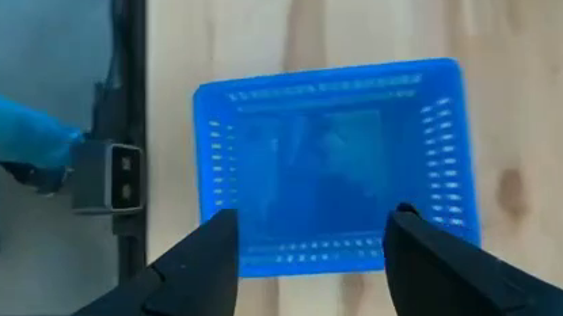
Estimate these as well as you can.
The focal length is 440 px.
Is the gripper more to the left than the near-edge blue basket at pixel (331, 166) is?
yes
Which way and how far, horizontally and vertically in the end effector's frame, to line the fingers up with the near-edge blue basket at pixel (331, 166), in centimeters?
2.9 cm to the right; 5.8 cm down
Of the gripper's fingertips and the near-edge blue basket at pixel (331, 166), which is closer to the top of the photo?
the near-edge blue basket at pixel (331, 166)
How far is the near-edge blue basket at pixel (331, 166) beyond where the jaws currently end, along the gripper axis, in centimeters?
approx. 17.9 cm
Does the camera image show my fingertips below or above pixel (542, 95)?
below
